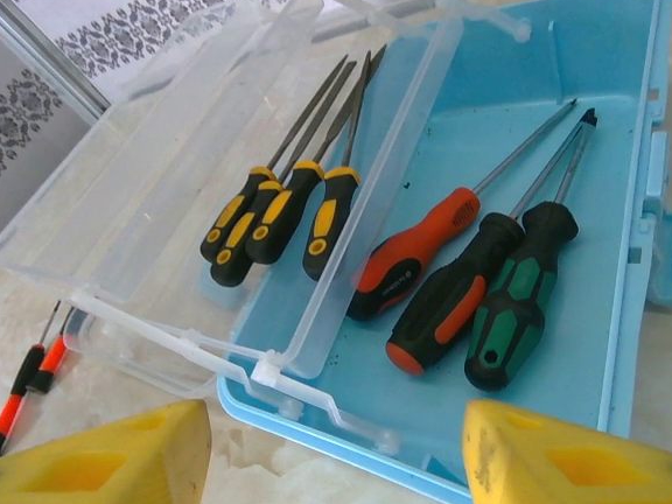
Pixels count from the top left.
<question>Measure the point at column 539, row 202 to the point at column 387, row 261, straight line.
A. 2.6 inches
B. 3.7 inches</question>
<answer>B.</answer>
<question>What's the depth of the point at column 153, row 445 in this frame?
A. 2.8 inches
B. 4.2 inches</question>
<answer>A.</answer>
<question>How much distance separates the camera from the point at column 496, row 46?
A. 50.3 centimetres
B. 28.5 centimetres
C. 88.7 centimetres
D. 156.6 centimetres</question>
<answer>B.</answer>
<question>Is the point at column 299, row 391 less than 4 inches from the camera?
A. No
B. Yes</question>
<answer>A.</answer>
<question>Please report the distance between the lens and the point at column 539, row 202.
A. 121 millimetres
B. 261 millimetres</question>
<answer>B.</answer>
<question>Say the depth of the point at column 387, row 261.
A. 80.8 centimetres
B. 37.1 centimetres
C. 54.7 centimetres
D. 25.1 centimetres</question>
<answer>D.</answer>
